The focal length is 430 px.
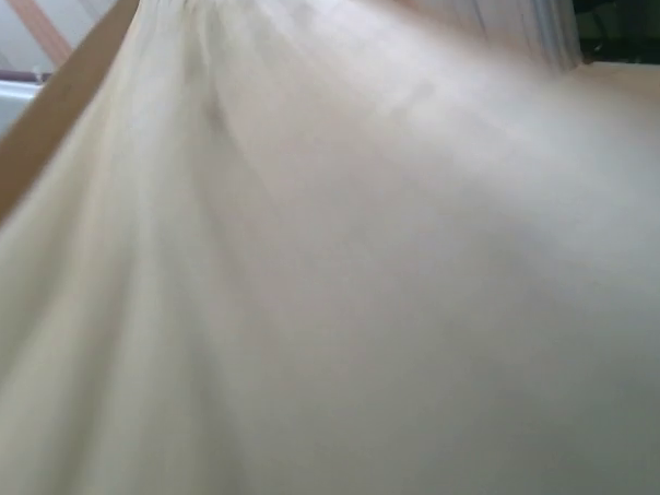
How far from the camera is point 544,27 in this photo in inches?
30.18

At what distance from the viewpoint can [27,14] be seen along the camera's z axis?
615 millimetres

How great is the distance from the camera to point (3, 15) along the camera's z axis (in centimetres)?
61.1

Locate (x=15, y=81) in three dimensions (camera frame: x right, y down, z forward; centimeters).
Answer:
(-27.4, -14.5, 36.8)

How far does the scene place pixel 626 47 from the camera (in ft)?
8.272

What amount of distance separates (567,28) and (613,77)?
15.7 cm

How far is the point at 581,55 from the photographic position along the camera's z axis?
0.787 m

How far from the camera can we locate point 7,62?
63.6 centimetres

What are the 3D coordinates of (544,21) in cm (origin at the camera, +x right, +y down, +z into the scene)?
(38.6, -40.7, 76.1)

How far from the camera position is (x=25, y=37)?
0.627 metres

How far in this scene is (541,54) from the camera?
788 millimetres

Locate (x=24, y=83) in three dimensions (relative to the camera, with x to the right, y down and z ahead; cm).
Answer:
(-26.3, -14.1, 36.3)

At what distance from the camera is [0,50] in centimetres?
62.9
